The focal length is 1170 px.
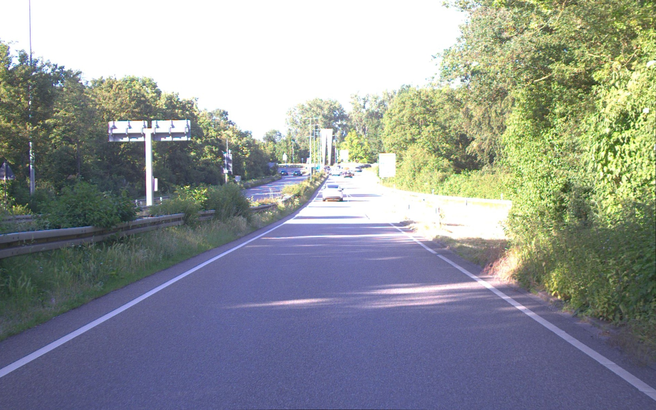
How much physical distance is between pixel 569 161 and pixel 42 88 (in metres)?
27.5

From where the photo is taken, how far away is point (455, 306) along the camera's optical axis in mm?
15715

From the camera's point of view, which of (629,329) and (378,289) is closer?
(629,329)

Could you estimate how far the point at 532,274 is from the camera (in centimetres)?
1826

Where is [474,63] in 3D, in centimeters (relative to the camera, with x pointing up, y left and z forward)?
(340, -369, 2905)

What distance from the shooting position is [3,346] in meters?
11.4

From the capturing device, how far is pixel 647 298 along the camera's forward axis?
11.6 m

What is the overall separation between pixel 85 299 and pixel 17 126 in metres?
38.5

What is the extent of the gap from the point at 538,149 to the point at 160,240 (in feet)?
52.9

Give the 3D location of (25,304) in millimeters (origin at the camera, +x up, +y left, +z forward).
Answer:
(-1176, 3431, 13395)

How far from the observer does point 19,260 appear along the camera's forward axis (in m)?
15.6

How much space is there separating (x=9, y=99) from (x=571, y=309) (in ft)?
140

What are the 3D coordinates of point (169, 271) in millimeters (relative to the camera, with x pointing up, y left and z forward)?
(-1283, 2865, 21426)

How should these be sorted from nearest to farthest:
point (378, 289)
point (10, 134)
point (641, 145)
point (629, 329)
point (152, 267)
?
point (629, 329), point (378, 289), point (152, 267), point (641, 145), point (10, 134)

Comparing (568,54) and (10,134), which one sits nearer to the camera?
(568,54)

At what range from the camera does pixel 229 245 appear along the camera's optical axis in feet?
104

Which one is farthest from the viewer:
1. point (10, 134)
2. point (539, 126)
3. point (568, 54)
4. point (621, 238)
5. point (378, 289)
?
point (10, 134)

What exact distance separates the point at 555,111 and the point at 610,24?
28.0ft

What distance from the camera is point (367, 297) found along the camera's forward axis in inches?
673

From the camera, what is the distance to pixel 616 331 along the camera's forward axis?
12.6 metres

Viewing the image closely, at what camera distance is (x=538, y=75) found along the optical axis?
33541 millimetres

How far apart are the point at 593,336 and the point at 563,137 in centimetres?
2322

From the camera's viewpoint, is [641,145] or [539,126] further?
[539,126]
